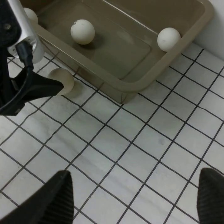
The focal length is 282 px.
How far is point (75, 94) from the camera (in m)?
0.443
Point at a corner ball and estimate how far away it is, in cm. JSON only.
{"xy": [168, 39], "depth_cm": 47.5}
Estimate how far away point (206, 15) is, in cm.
43.1
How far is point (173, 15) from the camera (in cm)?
47.9
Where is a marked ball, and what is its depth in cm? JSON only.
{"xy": [82, 32], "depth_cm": 46.3}
